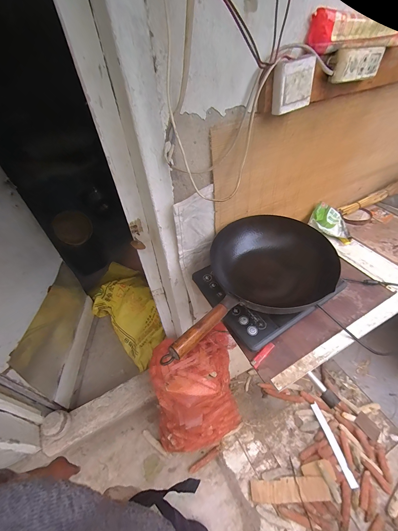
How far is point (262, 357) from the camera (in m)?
0.552
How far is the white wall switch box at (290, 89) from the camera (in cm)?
48.5
